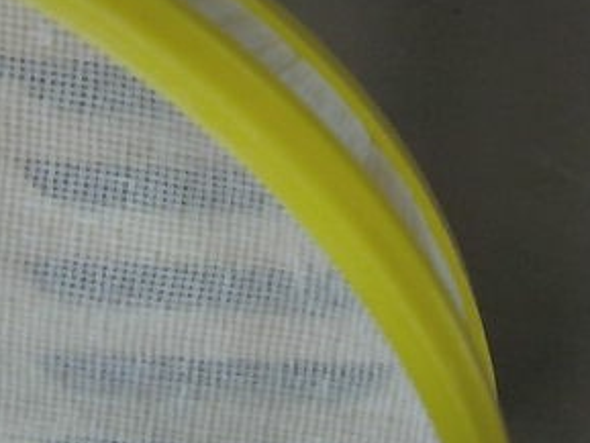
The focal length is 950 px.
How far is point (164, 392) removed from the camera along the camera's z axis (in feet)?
0.512

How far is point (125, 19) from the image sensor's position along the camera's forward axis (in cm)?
10.6

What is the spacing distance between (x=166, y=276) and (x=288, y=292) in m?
0.019

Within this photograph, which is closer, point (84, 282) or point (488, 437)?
point (488, 437)

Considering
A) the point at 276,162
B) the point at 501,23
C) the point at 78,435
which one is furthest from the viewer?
the point at 501,23

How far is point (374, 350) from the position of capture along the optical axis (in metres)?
0.147

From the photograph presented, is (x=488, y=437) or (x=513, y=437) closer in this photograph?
(x=488, y=437)

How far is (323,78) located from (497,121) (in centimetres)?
13.5

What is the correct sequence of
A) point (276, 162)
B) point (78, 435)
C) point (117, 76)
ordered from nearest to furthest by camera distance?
1. point (276, 162)
2. point (117, 76)
3. point (78, 435)

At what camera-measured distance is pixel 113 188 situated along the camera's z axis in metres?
0.147

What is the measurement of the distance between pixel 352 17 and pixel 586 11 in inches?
2.53

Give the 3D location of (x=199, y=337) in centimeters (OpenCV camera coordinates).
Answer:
(-1.5, 1.8, 15.2)

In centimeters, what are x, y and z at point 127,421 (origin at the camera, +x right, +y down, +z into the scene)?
(-2.7, 3.2, 15.8)

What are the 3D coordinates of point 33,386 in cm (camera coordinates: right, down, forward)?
(-4.1, 2.6, 15.9)

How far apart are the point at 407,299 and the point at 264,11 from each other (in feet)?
0.172

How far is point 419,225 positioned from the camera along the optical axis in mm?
129

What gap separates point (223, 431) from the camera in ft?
0.513

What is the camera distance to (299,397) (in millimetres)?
152

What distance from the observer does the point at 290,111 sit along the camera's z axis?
109 millimetres

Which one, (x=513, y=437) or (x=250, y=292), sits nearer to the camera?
(x=250, y=292)

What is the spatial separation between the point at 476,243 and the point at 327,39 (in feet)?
0.232

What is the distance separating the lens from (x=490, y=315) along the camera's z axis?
267 mm
